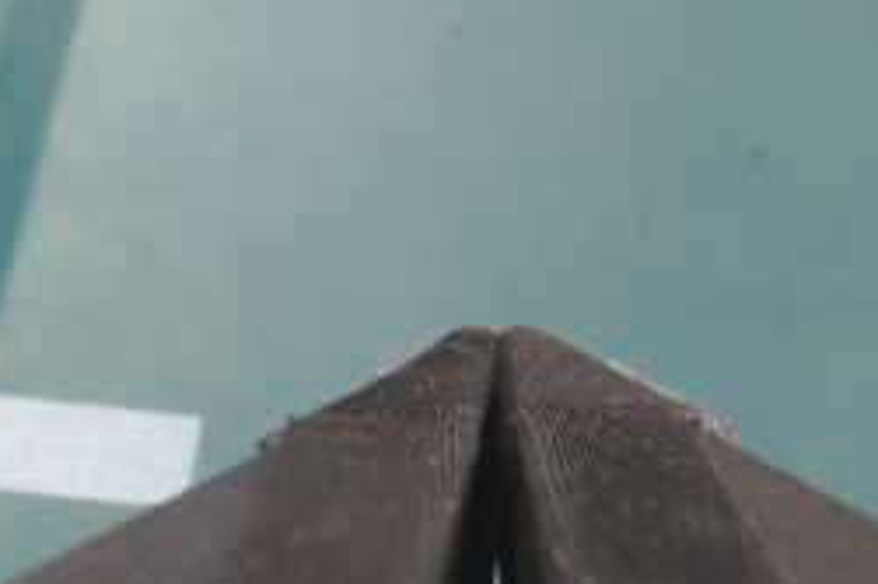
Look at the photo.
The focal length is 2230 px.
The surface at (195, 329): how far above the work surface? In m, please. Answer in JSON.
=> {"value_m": 0.000}
